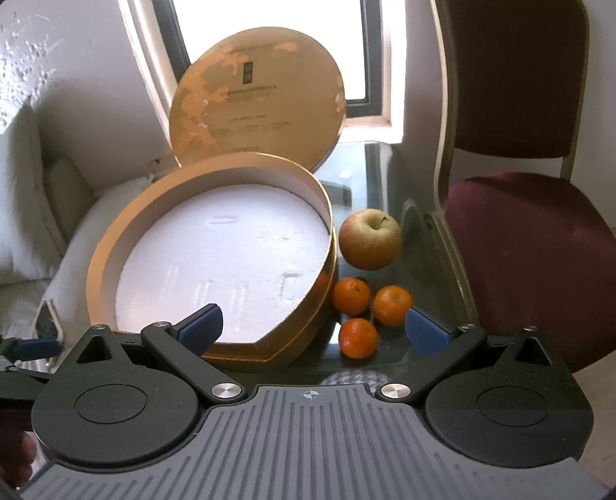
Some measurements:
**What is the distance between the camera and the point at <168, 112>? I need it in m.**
0.561

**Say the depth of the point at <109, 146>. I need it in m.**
0.592

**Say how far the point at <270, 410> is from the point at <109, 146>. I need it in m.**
0.823

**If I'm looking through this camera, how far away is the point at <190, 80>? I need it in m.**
0.489

